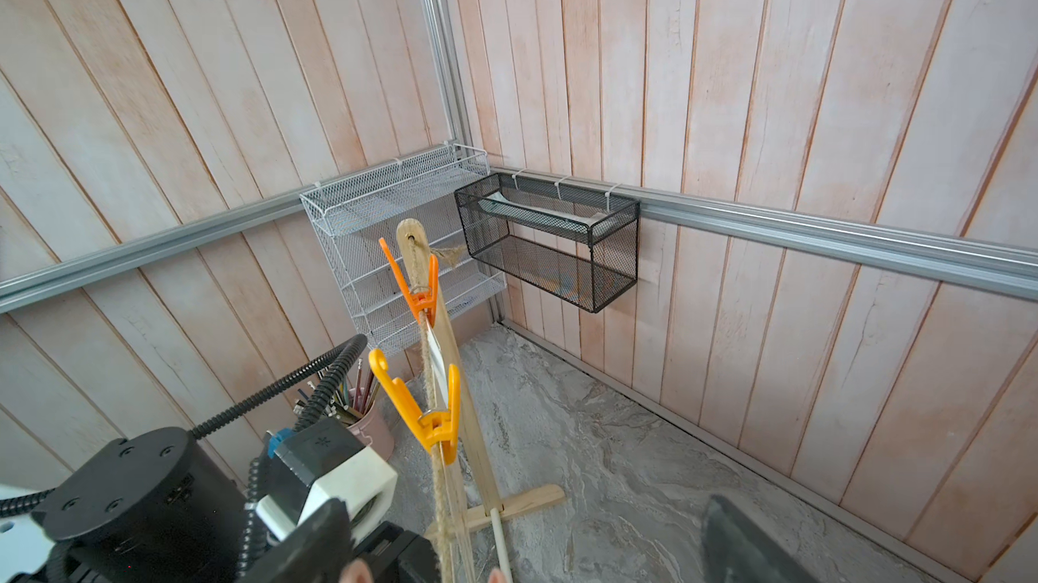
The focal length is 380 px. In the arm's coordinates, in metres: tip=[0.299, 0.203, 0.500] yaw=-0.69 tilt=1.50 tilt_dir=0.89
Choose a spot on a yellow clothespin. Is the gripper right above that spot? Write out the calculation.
Yellow clothespin: pixel (433, 425)
Spot straight below the gripper: below the image
Error right in the image ≈ -0.056 m
Error up in the image ≈ 0.081 m
Image right, in the arm's axes = (cos(yaw), sin(yaw)) = (cos(-0.69), sin(-0.69)) = (0.771, -0.637)
Image up, in the arm's axes = (-sin(yaw), cos(yaw)) = (0.637, 0.771)
Move = error right * image right + error up * image up = -0.056 * (0.771, -0.637) + 0.081 * (0.637, 0.771) = (0.008, 0.098) m
New position = tip + move = (0.299, 0.203) + (0.008, 0.098) = (0.307, 0.301) m
Length of the move = sqrt(0.008^2 + 0.098^2) = 0.098 m
Lined up (within 0.02 m)? 0.098 >= 0.02, so no
